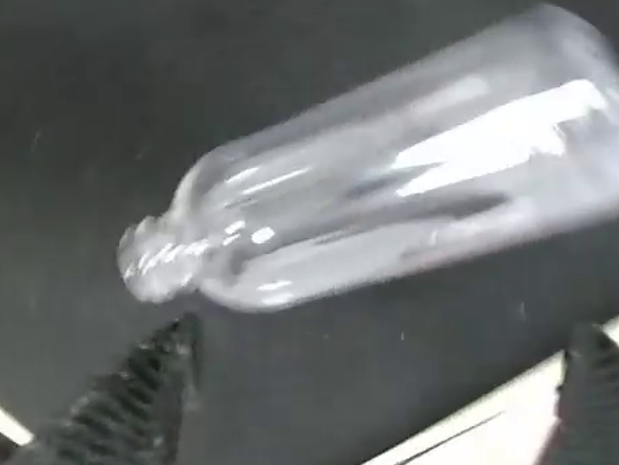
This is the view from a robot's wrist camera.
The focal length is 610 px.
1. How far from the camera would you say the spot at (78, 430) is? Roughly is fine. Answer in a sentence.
Judging by eye, the spot at (78, 430) is 9cm from the camera.
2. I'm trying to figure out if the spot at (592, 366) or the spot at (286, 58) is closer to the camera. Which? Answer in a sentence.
Of the two, the spot at (592, 366) and the spot at (286, 58), the one nearest the camera is the spot at (592, 366).
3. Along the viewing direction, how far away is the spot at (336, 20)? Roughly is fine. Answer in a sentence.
Along the camera's viewing axis, the spot at (336, 20) is 15cm out.
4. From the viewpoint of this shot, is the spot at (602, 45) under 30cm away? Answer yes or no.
yes
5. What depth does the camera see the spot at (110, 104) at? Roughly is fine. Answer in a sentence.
The distance from the camera to the spot at (110, 104) is 15cm.
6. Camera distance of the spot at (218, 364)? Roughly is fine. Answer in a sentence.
The camera sees the spot at (218, 364) at a depth of 19cm.
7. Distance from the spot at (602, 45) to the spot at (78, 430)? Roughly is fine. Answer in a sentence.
The spot at (78, 430) and the spot at (602, 45) sit about 14cm from each other.
